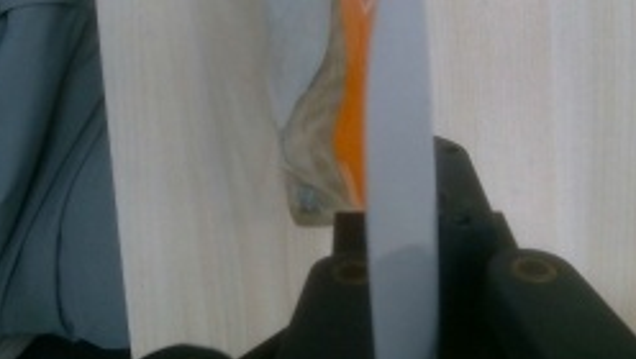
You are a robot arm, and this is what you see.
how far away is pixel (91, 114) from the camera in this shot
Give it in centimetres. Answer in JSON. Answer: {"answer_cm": 30.6}
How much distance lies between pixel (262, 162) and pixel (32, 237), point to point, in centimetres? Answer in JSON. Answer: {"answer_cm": 15.8}
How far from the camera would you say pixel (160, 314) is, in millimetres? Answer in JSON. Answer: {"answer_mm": 258}
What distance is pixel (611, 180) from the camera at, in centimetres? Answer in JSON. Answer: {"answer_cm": 23.4}
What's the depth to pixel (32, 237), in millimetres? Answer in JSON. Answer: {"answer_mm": 321}
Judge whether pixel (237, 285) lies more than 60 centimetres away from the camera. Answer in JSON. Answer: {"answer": false}
